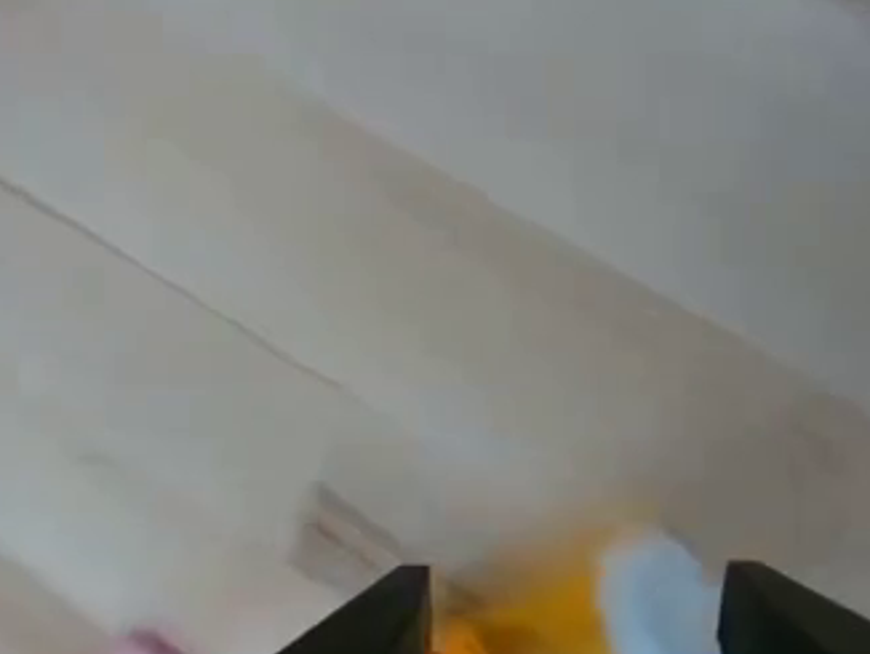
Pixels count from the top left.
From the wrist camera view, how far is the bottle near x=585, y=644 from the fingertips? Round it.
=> 5 cm.
